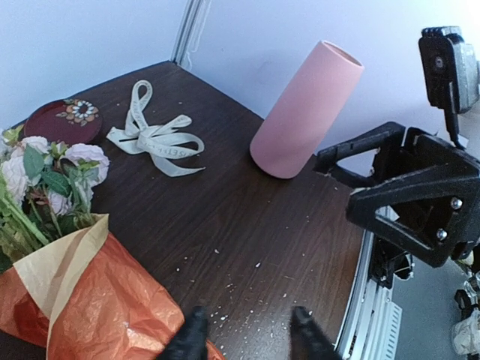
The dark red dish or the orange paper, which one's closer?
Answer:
I'd say the orange paper.
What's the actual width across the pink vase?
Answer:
Close to 10.5 cm.
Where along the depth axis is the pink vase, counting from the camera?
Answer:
It's about 39.5 cm away.
